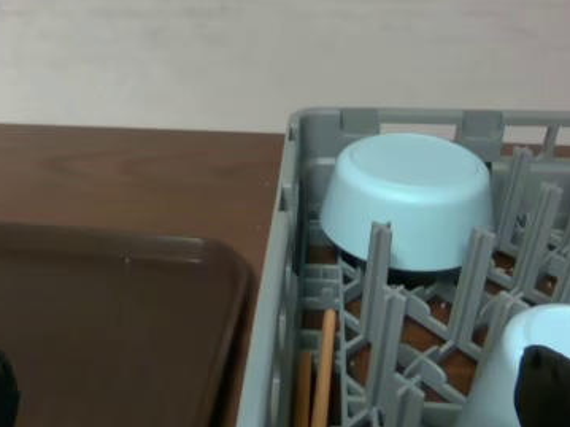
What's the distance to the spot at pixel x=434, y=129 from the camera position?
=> approximately 45.6 cm
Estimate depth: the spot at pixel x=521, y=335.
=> approximately 19.4 cm
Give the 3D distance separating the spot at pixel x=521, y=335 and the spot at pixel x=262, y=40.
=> approximately 46.0 cm
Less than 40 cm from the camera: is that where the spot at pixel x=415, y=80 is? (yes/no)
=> no
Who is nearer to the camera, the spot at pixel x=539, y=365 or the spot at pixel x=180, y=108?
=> the spot at pixel x=539, y=365
